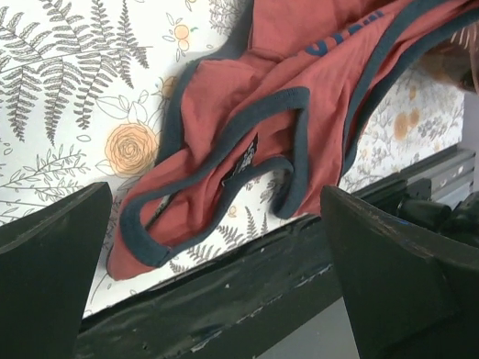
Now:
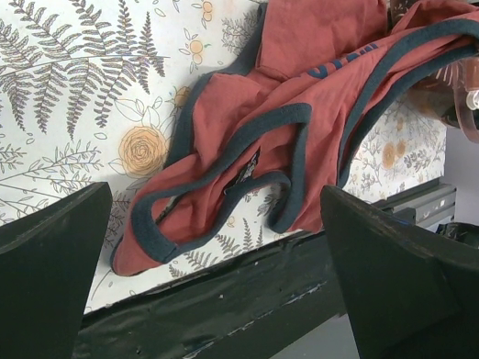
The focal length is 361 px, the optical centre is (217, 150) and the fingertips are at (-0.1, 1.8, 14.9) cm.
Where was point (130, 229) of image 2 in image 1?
[119, 236]
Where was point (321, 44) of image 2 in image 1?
[320, 16]
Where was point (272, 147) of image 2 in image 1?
[271, 132]
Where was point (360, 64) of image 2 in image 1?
[363, 36]
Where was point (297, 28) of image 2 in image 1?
[292, 1]
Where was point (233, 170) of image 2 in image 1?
[229, 162]
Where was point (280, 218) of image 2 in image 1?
[284, 204]
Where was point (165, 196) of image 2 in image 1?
[156, 198]
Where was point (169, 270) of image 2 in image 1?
[169, 266]
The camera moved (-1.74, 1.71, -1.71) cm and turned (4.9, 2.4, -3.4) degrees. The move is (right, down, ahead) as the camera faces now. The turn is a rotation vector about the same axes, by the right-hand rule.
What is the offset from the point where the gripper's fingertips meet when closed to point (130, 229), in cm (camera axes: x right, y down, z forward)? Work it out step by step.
In image 1: (119, 236)
Lens distortion: small
With the camera's turn undone = (119, 236) rotated by (-4.9, -2.4, 3.4) degrees = (94, 264)
Disparity in x = 94 − 130 = -36 px
Pixels from centre = 94 − 217 = -123 px
Depth = (focal length × move right − pixels from centre × move ahead) / disparity = (361 × (-1.74) − (-123) × (-1.71)) / (-36) = (-628.14 − 210.33) / (-36) = -838.47 / (-36) = 23.3 cm
Right of the camera = (x − centre x) × depth / focal length = (130 − 217) × 23.3 / 361 = -5.6 cm
Down from the camera = (y − centre y) × depth / focal length = (229 − 150) × 23.3 / 361 = 5.1 cm
From the fingertips = (right, down, depth) − fingertips = (-5.6, 5.1, 23.3) − (-0.1, 1.8, 14.9) = (-5.5, 3.3, 8.4) cm
Would closing now pinch that exact spot? no
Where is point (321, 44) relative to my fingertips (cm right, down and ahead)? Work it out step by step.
In image 1: (320, 16)
Lens distortion: small
With the camera's turn undone = (320, 16) rotated by (-4.9, -2.4, 3.4) degrees = (308, 57)
Disparity in x = 308 − 321 = -13 px
Pixels from centre = 308 − 217 = 91 px
Depth = (focal length × move right − pixels from centre × move ahead) / disparity = (361 × (-1.74) − 91 × (-1.71)) / (-13) = (-628.14 − (-155.61)) / (-13) = -472.53 / (-13) = 36.3 cm
Right of the camera = (x − centre x) × depth / focal length = (321 − 217) × 36.3 / 361 = 10.5 cm
Down from the camera = (y − centre y) × depth / focal length = (44 − 150) × 36.3 / 361 = -10.7 cm
From the fingertips = (right, down, depth) − fingertips = (10.5, -10.7, 36.3) − (-0.1, 1.8, 14.9) = (10.6, -12.5, 21.4) cm
Would closing now pinch that exact spot? no
